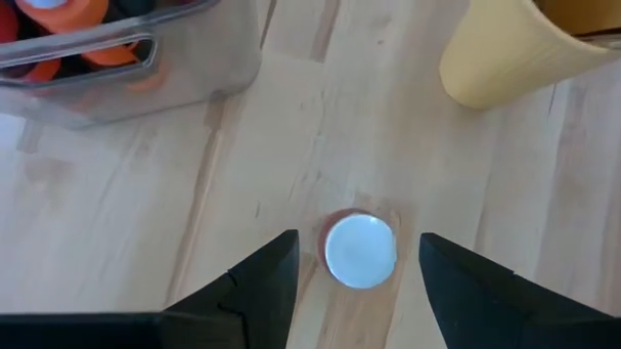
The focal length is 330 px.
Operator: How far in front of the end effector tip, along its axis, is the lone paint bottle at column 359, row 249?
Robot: Something like 0.4 inches.
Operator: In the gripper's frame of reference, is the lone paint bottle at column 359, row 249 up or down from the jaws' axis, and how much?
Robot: 0.3 inches down relative to the gripper axis.
